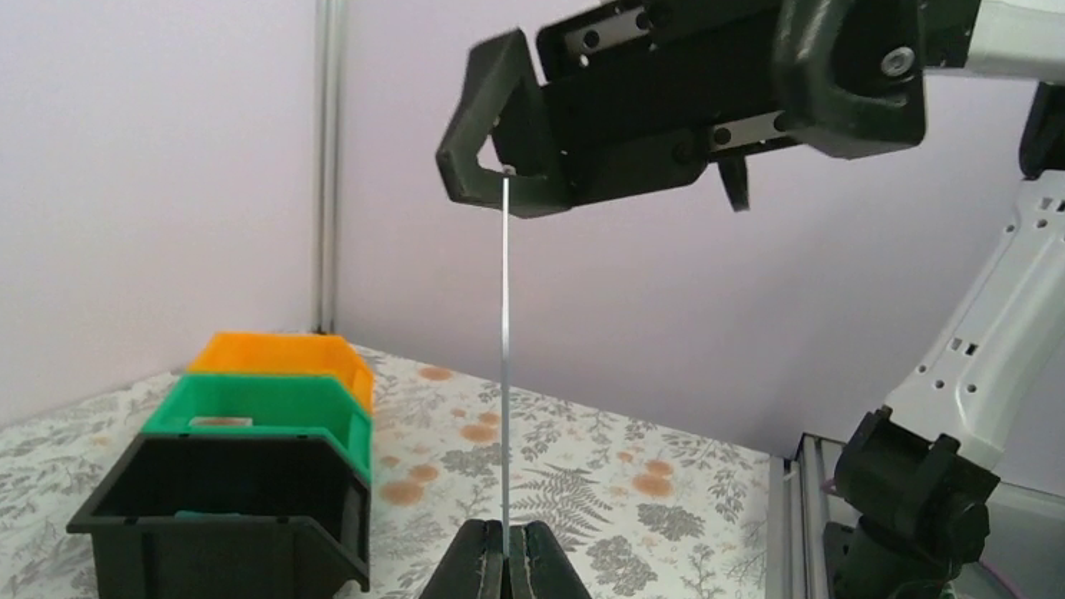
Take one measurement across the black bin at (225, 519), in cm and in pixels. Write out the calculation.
True span ≈ 19.1 cm
Edges: (66, 529), (369, 529)
Span in the image = 369 − 66 = 303 px
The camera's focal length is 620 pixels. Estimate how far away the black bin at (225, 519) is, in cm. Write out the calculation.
Depth = focal length × true span ÷ span in the image = 620 × 19.1 ÷ 303 = 39.1 cm
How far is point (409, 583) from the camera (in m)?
0.462
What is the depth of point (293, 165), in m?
0.888
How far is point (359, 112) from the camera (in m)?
0.908
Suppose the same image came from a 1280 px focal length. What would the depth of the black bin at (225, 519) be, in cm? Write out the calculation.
Depth = focal length × true span ÷ span in the image = 1280 × 19.1 ÷ 303 = 80.7 cm
